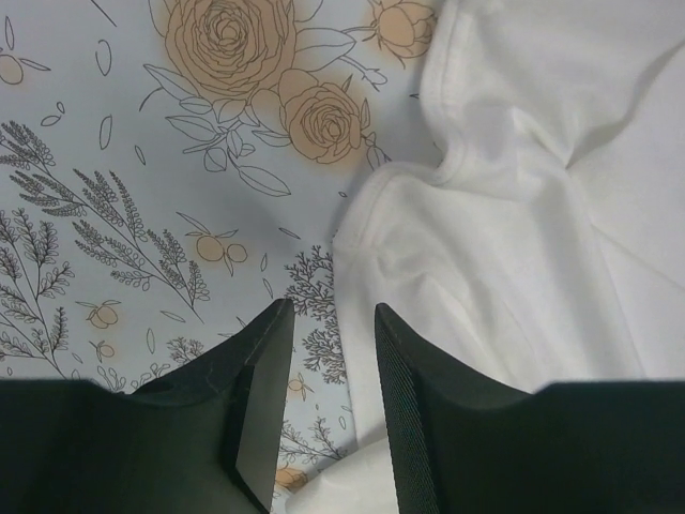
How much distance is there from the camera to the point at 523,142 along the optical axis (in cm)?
14.2

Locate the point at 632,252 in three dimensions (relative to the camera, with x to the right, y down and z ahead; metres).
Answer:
(0.116, -0.003, 0.161)

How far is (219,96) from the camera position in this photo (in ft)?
0.468

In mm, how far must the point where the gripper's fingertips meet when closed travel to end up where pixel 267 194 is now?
50

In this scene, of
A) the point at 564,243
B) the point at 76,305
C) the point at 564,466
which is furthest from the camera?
the point at 76,305

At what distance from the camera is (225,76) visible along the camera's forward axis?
140 millimetres

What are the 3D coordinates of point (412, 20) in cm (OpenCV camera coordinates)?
(2.5, -7.5, 13.1)

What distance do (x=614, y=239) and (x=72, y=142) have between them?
20.6cm

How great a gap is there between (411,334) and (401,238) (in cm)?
6.1

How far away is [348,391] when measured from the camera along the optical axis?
19.9 cm

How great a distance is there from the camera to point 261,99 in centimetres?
14.2

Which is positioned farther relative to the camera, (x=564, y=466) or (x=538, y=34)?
(x=538, y=34)

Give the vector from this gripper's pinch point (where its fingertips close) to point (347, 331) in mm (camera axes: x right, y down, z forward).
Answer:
(7, 13, 33)

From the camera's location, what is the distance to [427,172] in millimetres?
148

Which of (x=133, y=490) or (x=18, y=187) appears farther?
(x=18, y=187)

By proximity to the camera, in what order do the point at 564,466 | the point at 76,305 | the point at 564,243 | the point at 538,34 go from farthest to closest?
the point at 76,305
the point at 564,243
the point at 538,34
the point at 564,466

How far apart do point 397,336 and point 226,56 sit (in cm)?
10.5

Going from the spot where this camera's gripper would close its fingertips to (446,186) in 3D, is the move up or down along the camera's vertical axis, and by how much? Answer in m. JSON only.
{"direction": "up", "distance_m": 0.044}

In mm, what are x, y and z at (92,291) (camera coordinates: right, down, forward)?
(-104, 13, 179)

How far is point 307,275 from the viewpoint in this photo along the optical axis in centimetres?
17.2

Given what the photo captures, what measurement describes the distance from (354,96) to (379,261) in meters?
0.062

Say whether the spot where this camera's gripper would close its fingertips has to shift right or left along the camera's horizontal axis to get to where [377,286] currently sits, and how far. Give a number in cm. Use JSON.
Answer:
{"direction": "right", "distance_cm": 1.9}

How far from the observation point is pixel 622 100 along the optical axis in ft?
0.451

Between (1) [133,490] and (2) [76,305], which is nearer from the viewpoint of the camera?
(1) [133,490]

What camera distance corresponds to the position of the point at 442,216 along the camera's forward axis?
0.155 meters

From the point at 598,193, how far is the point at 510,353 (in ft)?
0.238
